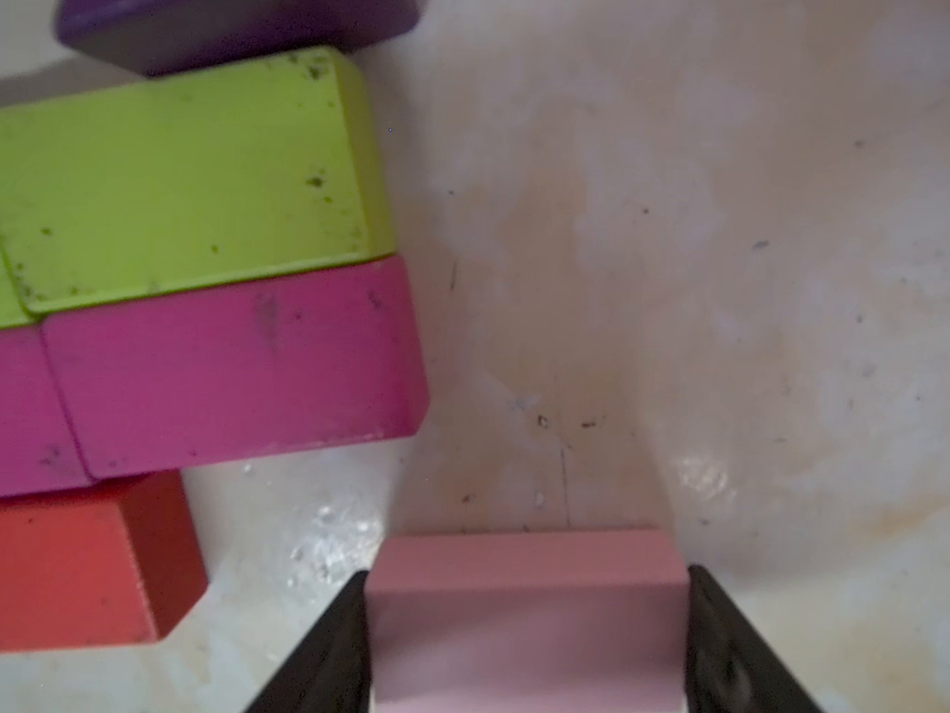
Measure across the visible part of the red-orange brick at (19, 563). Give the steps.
True span ≈ 3.0 cm
Opposite edges: (10, 499), (33, 652)
Span in the image = √((33 - 10)² + (652 - 499)²) = 155 px
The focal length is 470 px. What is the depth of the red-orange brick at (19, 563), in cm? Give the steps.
Distance = focal length × true span / span in the image = 470 × 3.0 / 155 = 9.1 cm
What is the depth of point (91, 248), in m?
0.08
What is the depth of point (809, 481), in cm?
9.9
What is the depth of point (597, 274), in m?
0.09
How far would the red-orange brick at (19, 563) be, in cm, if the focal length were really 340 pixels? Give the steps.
Distance = focal length × true span / span in the image = 340 × 3.0 / 155 = 6.6 cm
